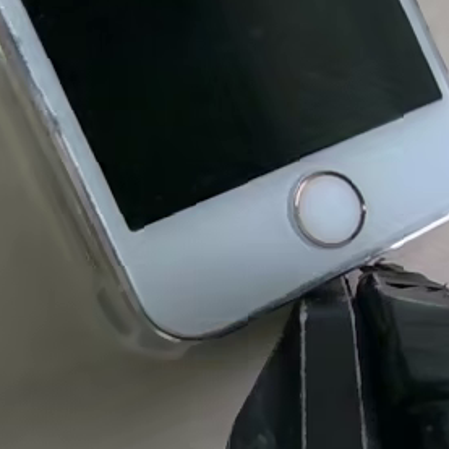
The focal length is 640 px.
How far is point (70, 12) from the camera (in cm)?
7.9
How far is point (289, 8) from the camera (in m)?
0.09
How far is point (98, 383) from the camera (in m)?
0.09
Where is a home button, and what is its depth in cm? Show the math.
Pixel: (329, 205)
Opposite edges: (310, 176), (345, 245)
Apparent span = √((345 − 310)² + (245 − 176)²) = 77 px
True span ≈ 1.1 cm
Distance from the camera = focal length × true span / apparent span = 640 × 1.1 / 77 = 9.1 cm
